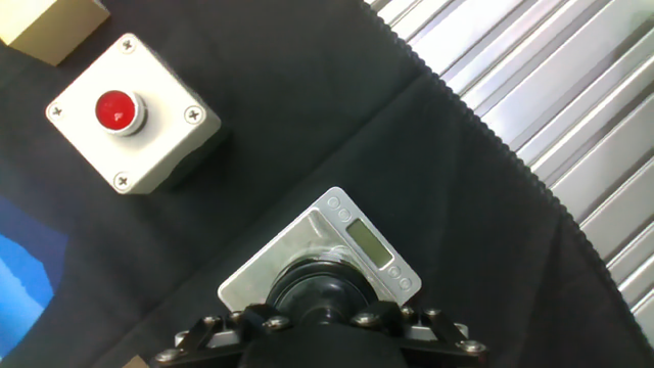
From the camera, how far is point (623,143) (cm)? Leave out the unit.
38.0
Could you work out the distance between point (623,143) and point (346,187) (cm)? Leave out the unit.
23.0
Find the distance between point (10,231) and the camera. In cm, please. Leave out the unit.
36.8
Camera distance of point (346,187) (cm)? Leave out the unit.
37.3
Estimate depth: point (123,256). In cm, please. Leave out the unit.
36.8
Could you estimate how far point (372,58) is from the camera (cm)? Leave out the unit.
37.7
